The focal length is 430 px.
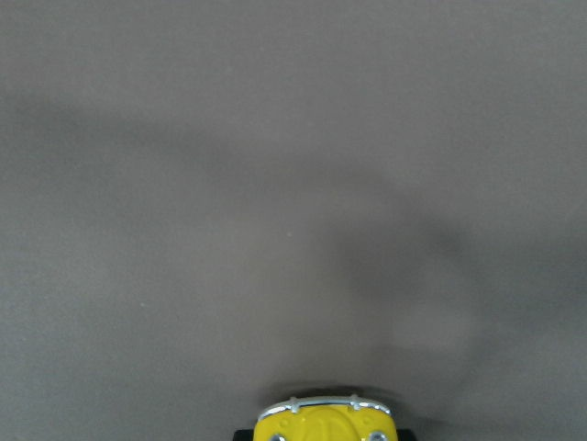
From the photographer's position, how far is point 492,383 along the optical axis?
0.156m

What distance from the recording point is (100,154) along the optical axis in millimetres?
110

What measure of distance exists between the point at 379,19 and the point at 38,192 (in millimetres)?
97

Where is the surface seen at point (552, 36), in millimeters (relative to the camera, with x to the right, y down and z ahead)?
(63, -45, 103)

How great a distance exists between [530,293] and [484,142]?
0.056m

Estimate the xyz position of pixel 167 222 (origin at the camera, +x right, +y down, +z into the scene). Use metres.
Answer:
(-0.035, 0.000, 0.119)

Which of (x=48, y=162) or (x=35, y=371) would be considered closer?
(x=48, y=162)

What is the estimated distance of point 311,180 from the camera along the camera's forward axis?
116 millimetres

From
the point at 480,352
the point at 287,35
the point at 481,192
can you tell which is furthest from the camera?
the point at 480,352

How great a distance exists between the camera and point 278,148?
4.40 inches

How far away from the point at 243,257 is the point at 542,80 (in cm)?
9.3

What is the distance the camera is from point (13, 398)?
0.476ft

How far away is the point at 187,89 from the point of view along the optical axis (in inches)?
4.08

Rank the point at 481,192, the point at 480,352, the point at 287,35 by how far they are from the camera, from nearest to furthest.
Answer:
the point at 287,35, the point at 481,192, the point at 480,352

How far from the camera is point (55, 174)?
11.1 centimetres

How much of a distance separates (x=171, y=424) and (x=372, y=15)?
0.486 feet

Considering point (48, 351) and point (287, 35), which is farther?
point (48, 351)

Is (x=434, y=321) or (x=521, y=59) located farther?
(x=434, y=321)

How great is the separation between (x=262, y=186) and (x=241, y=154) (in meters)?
0.010

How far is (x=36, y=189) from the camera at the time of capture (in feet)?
0.370

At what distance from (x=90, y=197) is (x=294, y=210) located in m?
0.055

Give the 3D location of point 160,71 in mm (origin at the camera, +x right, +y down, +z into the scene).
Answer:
(-32, -36, 101)

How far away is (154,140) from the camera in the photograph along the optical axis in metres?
0.109
